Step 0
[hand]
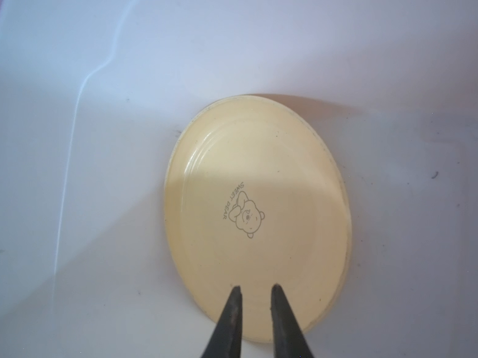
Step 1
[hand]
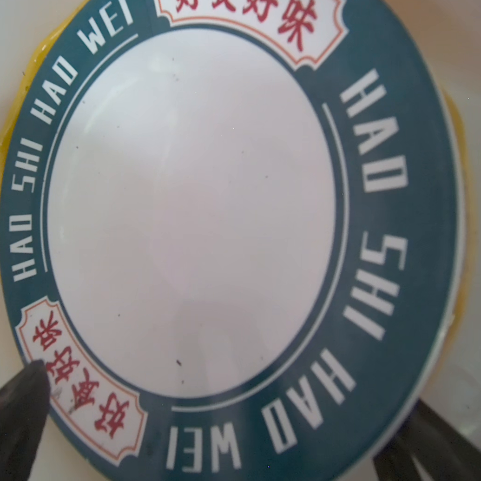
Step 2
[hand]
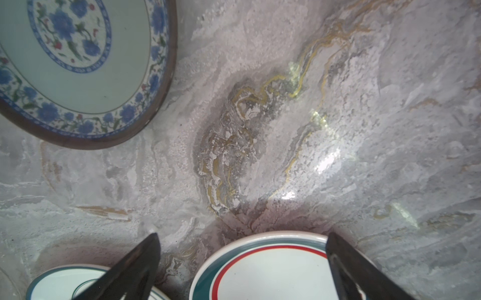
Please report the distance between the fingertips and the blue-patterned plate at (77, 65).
153 millimetres
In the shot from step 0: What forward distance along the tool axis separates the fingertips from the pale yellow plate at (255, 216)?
97 millimetres
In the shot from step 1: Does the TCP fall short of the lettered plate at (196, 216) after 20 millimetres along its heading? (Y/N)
Y
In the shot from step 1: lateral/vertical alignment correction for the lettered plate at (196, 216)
Left by 0 millimetres / up by 27 millimetres
